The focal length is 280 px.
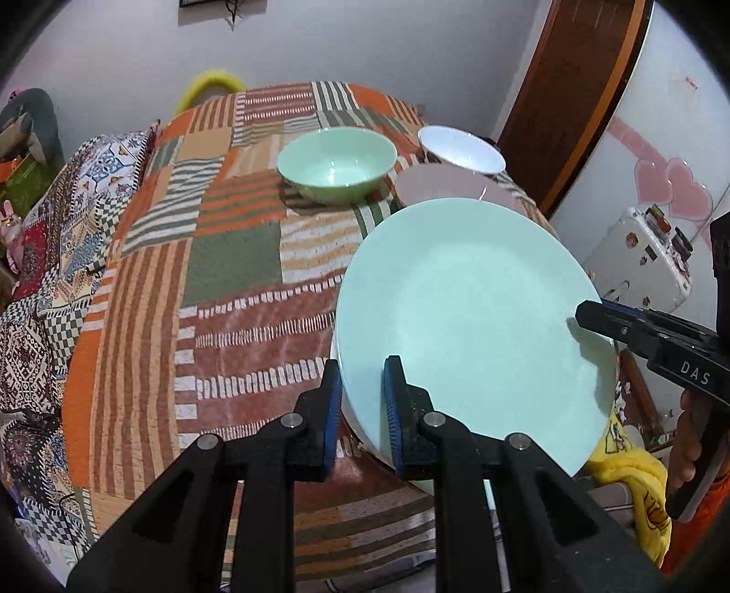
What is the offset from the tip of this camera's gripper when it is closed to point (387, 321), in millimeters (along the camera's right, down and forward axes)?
(10, -22, 3)

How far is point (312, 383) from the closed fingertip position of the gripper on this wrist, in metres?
0.088

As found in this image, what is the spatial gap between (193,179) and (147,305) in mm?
257

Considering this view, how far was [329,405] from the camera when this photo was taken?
88 millimetres

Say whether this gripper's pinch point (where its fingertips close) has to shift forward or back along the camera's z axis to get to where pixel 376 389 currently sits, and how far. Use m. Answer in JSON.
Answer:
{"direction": "back", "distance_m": 0.018}

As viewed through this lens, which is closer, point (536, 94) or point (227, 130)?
point (227, 130)

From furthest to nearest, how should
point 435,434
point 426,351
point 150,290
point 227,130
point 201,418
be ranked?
point 227,130 > point 150,290 > point 201,418 > point 426,351 > point 435,434

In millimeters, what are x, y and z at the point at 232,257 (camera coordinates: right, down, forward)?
(-137, -39, 263)

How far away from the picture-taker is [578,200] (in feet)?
3.360

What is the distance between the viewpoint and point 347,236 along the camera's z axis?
270 mm

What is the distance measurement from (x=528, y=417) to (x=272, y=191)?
0.352 metres

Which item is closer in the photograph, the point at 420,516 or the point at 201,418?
the point at 420,516

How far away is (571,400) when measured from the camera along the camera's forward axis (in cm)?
12.9

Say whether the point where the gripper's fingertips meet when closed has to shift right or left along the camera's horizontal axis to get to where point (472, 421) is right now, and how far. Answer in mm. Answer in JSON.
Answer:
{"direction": "right", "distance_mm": 52}

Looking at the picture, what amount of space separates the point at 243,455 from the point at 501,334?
14.3cm

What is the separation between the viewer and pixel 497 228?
0.170m

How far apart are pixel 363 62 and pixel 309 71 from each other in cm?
30.3

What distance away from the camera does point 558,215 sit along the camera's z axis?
1168 millimetres

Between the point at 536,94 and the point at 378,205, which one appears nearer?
the point at 378,205

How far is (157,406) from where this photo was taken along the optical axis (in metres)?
0.173

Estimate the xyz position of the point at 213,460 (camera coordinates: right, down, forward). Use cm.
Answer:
(-4.0, 4.4, 5.7)

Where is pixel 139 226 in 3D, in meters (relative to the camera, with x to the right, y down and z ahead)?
(-0.313, -0.095, 0.284)

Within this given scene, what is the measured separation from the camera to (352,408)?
0.103 m

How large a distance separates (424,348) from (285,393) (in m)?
0.118

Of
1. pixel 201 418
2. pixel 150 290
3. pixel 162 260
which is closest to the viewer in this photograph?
pixel 201 418

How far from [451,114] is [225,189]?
1.949m

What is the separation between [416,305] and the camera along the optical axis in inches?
5.69
